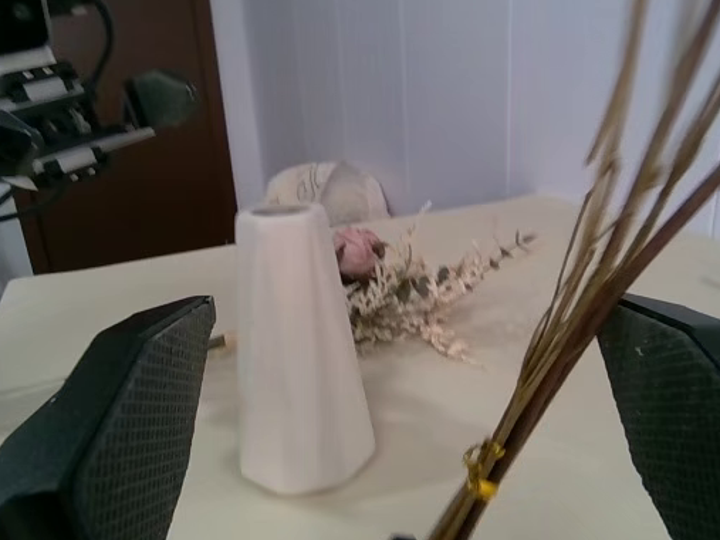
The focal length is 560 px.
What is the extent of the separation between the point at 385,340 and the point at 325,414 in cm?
18.9

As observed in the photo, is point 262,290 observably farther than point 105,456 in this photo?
Yes

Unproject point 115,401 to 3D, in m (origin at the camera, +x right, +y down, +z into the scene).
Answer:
(-0.028, 0.015, 0.064)

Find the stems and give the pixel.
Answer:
[581, 346]

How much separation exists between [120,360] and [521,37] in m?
0.97

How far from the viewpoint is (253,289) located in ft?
0.90

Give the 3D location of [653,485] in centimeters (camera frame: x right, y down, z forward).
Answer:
(4.3, 3.2, 8.2)

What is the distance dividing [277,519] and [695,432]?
0.25 meters

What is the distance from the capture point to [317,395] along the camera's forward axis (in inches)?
11.18

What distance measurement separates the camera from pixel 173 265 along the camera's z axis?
0.72m

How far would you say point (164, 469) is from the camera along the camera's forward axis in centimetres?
7.6

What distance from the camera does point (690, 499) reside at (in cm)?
7.3

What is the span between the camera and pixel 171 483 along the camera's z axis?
3.13 inches

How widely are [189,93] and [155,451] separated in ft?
0.78

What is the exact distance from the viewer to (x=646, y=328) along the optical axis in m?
0.08

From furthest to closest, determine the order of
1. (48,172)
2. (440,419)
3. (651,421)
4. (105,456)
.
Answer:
1. (440,419)
2. (48,172)
3. (651,421)
4. (105,456)

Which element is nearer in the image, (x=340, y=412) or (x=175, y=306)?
(x=175, y=306)

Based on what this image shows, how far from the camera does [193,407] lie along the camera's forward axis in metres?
0.09
